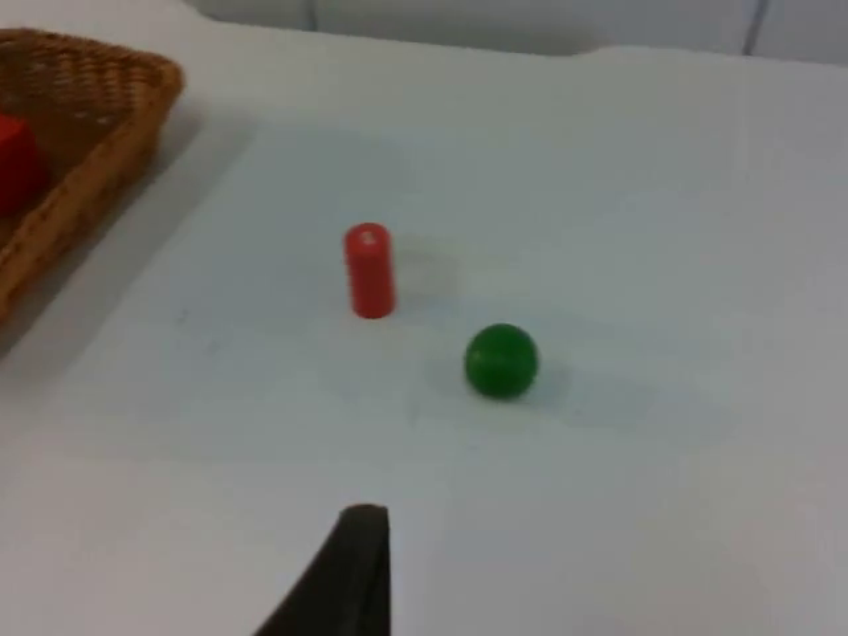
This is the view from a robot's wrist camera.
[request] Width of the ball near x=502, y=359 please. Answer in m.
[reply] Around 0.043 m across.
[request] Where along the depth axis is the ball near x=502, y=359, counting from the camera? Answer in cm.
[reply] I'd say 45.7 cm.
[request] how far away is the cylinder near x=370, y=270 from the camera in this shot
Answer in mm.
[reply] Close to 490 mm.
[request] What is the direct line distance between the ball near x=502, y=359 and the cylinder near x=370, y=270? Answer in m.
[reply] My estimate is 0.099 m.
